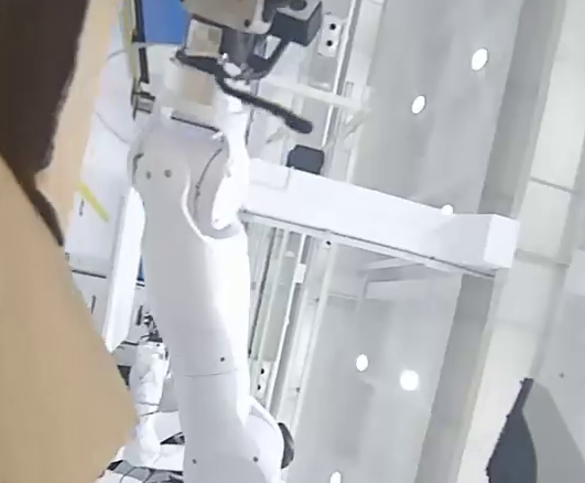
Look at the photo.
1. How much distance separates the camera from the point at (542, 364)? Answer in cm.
Approx. 713.0 centimetres
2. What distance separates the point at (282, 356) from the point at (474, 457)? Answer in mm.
Approx. 3256 millimetres
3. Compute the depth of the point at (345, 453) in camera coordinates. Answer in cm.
Approx. 823.2 centimetres
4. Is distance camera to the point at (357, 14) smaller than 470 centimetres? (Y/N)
N
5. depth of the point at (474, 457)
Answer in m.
Approx. 6.909 metres
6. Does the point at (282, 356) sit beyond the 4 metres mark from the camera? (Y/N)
Y
